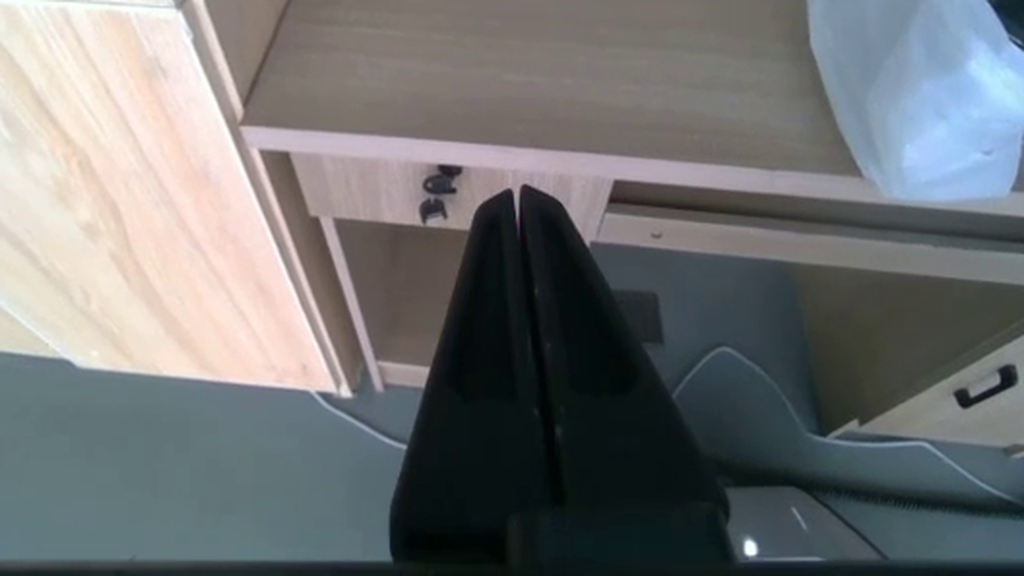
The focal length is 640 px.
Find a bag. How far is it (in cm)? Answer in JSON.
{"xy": [910, 35], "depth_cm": 42.6}
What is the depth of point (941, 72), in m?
0.41
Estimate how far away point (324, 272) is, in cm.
80.1
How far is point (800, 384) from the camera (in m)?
1.16
